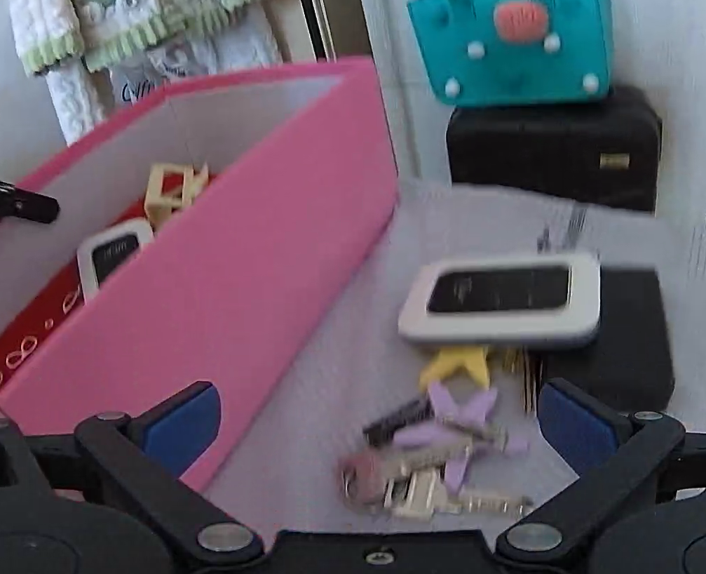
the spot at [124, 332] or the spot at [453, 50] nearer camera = The spot at [124, 332].
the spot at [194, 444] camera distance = 0.111 m.
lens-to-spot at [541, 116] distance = 0.758 m.
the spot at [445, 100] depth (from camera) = 0.838 m.
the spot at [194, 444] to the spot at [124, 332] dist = 0.081 m.
